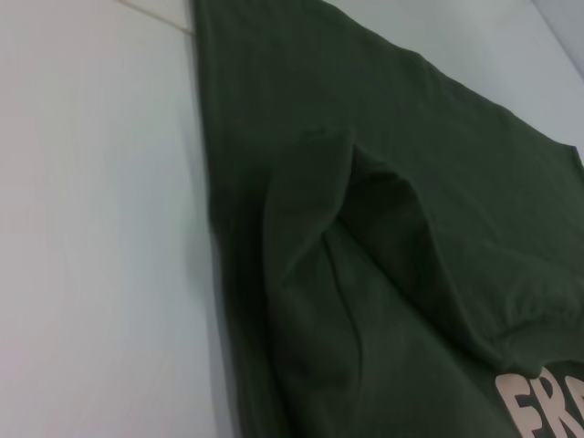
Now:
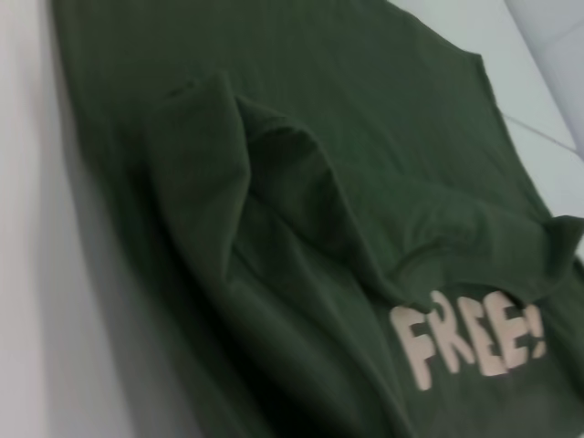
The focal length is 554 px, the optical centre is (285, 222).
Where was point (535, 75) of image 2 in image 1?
out of view
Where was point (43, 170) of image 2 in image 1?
[197, 290]
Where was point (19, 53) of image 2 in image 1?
[178, 184]
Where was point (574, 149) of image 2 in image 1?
out of view
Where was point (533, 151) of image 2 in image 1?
out of view
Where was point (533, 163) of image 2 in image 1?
out of view
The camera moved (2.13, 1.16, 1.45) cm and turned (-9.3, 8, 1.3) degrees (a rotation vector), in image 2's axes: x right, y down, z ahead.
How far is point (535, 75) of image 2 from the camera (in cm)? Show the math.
In image 1: out of view, so can't triangulate
Depth ≈ 85.0 cm
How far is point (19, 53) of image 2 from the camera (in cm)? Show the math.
In image 1: (178, 184)
Lens distortion: small
Corrected for the turn = (178, 184) rotated by (9.3, -8, -1.3) degrees = (89, 92)
Parallax in x = 89 − 19 = 70 px
Pixels from centre = 89 − 285 = -196 px
Depth = (focal length × move right − pixels from centre × move ahead) / parallax = (554 × 2.13 − (-196) × 1.45) / 70 = (1180.02 − (-284.2)) / 70 = 1464.22 / 70 = 20.9 cm
